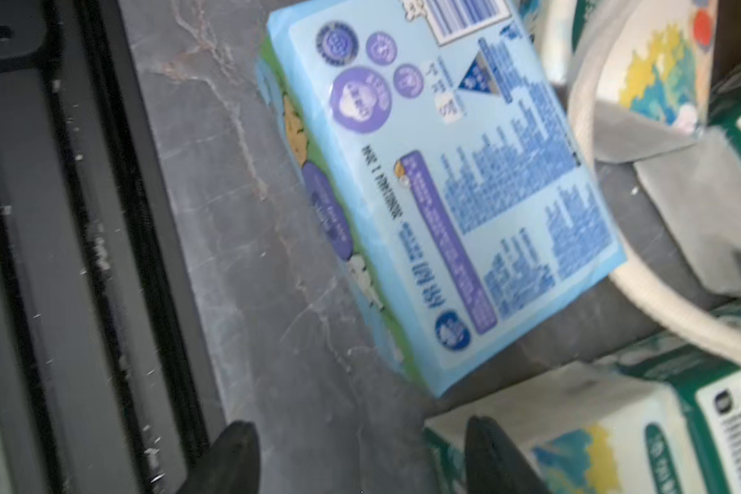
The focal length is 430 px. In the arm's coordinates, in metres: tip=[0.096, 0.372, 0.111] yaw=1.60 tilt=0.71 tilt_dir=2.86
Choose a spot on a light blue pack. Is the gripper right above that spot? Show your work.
Light blue pack: at (464, 220)
Where the gripper would land: (305, 364)
Offset right in the image ≈ 0.049 m
Offset up in the image ≈ 0.054 m
Image right, in the arm's axes = (cos(yaw), sin(yaw)) = (cos(1.60), sin(1.60)) = (-0.029, 1.000)
Image up, in the arm's axes = (-sin(yaw), cos(yaw)) = (-1.000, -0.029)
Move = offset right × image right + offset up × image up = 0.049 × (-0.029, 1.000) + 0.054 × (-1.000, -0.029) = (-0.055, 0.047) m
Goal = tip + move = (0.096, 0.372) + (-0.055, 0.047) = (0.041, 0.419) m
Length of the move = √((-0.055)² + 0.047²) = 0.072 m
Lined up (within 0.02 m)? 0.072 ≥ 0.02, so no
